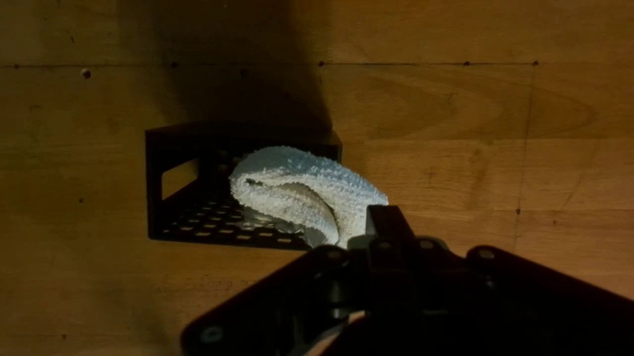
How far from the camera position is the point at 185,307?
0.42 metres

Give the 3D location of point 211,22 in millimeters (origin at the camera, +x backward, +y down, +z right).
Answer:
(-352, -153, -103)

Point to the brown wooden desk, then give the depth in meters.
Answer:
(446, 163), 0.381 meters

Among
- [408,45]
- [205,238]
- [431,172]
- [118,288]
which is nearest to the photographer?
[205,238]

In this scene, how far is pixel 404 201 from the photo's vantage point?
391 millimetres

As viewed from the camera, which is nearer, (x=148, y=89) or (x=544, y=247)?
(x=148, y=89)

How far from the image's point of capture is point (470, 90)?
1.194ft

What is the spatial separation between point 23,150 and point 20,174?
0.03 meters

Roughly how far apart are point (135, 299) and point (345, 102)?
32.7 cm

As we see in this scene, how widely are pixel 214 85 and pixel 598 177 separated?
41.0 centimetres

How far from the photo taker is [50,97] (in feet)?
1.21

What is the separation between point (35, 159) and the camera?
1.257 feet

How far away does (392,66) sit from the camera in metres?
0.36

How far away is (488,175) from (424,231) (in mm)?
89

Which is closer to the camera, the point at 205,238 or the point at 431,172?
the point at 205,238

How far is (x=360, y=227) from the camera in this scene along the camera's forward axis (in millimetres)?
222

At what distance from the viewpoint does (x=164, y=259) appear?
409 millimetres

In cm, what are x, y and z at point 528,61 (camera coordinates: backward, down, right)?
(-35.8, -11.7, 20.6)
